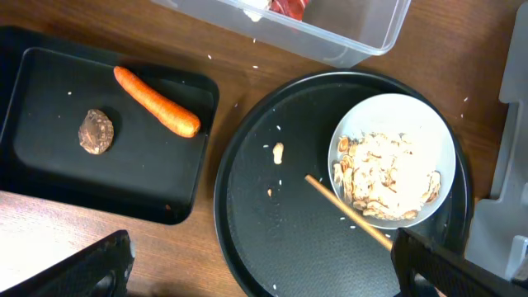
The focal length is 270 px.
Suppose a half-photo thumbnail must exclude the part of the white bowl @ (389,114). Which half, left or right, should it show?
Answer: left
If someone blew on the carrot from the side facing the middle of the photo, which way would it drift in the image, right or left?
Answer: left
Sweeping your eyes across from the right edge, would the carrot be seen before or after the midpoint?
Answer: after
